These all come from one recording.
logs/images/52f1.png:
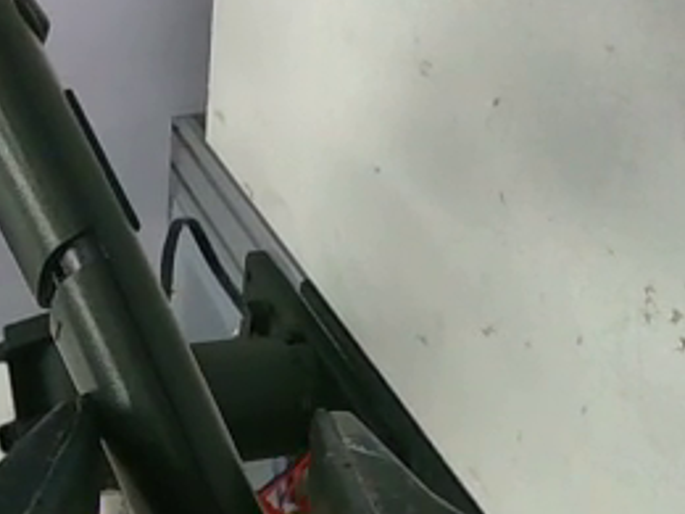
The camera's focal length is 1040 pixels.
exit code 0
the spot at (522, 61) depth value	34.4cm
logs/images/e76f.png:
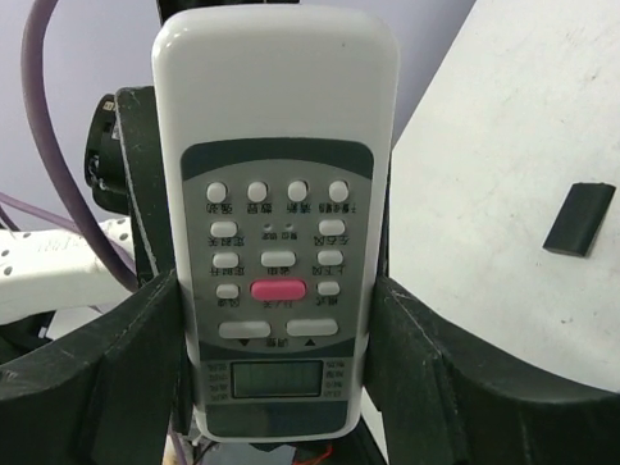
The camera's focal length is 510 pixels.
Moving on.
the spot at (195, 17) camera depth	10.5cm
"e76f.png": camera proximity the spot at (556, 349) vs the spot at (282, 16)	the spot at (282, 16)
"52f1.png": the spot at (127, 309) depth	12.7cm
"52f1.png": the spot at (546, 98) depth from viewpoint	33.5cm
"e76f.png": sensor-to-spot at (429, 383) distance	9.0cm
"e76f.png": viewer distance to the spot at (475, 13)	70.7cm
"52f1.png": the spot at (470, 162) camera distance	38.0cm
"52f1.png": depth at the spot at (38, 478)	10.8cm
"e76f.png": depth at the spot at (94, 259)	35.3cm
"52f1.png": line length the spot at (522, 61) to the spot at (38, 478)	26.7cm
